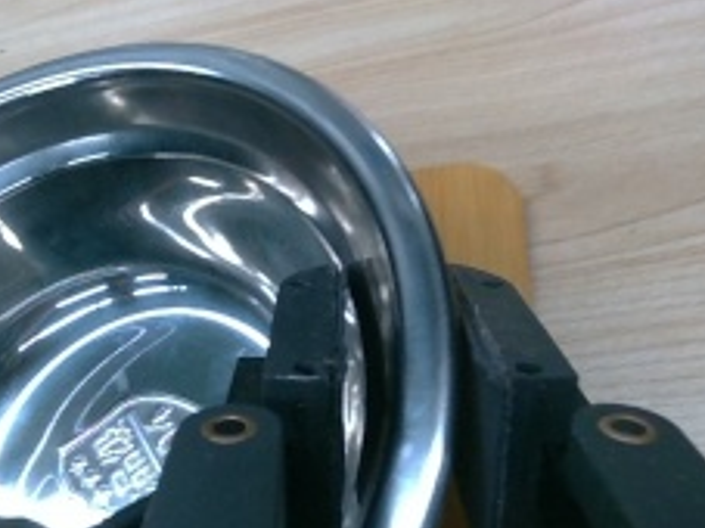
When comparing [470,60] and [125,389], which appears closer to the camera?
[125,389]

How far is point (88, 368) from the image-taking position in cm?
13.5

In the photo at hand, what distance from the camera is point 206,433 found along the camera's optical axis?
67mm

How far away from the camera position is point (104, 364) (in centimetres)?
13.4

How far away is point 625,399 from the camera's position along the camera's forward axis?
121 millimetres

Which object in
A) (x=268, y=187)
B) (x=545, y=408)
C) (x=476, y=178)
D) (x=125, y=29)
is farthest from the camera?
(x=125, y=29)

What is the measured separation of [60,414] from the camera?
0.427 feet

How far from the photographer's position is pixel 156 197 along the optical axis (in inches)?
5.05

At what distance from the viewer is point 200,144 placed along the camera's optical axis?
11.7 cm

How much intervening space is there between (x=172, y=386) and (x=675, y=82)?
0.425 ft

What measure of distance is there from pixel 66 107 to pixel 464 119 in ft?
0.302

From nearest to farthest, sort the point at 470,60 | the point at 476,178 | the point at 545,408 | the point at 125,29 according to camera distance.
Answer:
the point at 545,408 < the point at 476,178 < the point at 470,60 < the point at 125,29

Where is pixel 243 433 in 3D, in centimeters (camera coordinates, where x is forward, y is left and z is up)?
(6.7, 1.1, -1.7)

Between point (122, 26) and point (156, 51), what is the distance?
0.133 meters

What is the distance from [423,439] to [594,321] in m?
0.076

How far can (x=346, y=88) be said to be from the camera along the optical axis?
182 mm

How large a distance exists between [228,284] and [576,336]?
6.8cm

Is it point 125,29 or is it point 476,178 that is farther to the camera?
point 125,29

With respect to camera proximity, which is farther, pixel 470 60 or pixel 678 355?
pixel 470 60

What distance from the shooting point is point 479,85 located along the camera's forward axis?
17.1cm

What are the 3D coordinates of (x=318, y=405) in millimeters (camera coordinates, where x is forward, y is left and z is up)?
(71, 4, -15)

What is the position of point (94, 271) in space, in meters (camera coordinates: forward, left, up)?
(0.140, 0.054, -0.002)

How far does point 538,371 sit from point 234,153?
6.5 centimetres
